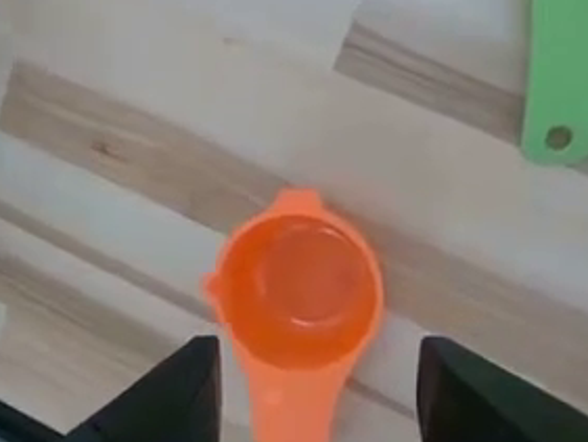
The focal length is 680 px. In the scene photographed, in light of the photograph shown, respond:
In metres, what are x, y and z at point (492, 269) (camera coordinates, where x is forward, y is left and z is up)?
(0.310, -0.089, -0.022)

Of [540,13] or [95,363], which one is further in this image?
[95,363]

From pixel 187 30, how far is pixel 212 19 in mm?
13

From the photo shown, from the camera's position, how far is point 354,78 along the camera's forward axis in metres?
0.308

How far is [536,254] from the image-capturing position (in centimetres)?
30.6

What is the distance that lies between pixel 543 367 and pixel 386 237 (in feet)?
0.304

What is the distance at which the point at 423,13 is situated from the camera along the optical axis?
29.9 cm

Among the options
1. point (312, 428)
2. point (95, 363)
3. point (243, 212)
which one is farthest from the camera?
point (95, 363)

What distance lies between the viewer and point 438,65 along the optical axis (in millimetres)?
301

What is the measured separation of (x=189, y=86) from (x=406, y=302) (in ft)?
0.474

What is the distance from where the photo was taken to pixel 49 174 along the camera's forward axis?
1.124 ft

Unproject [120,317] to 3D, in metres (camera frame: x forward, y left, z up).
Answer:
(0.347, 0.091, -0.050)

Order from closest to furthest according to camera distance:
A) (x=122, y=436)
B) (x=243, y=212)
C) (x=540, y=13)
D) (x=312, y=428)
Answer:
(x=122, y=436), (x=540, y=13), (x=312, y=428), (x=243, y=212)

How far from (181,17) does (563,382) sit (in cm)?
24.3

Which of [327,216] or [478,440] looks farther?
[327,216]

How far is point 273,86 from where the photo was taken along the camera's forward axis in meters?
0.316

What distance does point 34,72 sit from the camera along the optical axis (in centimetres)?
33.5

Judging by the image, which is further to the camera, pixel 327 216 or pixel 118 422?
pixel 327 216

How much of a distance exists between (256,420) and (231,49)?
17.4 centimetres

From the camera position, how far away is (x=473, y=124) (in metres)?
0.302

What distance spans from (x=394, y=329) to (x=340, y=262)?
0.043 meters

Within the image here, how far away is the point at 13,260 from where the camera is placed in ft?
1.161

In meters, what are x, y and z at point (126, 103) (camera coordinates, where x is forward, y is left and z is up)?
(0.330, 0.082, 0.057)
